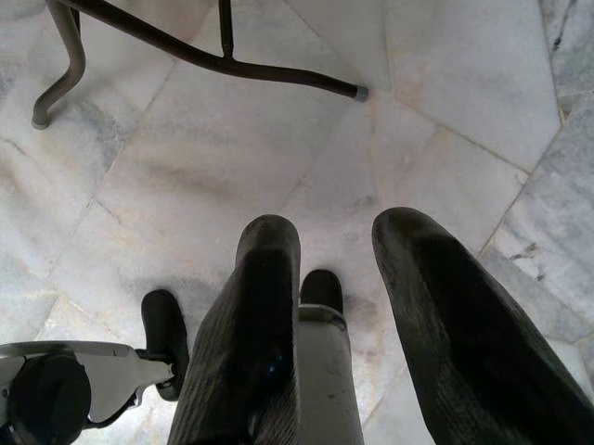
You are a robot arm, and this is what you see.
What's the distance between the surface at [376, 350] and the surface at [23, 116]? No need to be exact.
806 millimetres
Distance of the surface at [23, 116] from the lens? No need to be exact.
735 millimetres
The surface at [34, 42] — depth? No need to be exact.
737 millimetres
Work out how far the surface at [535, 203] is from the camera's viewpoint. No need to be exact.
624 millimetres
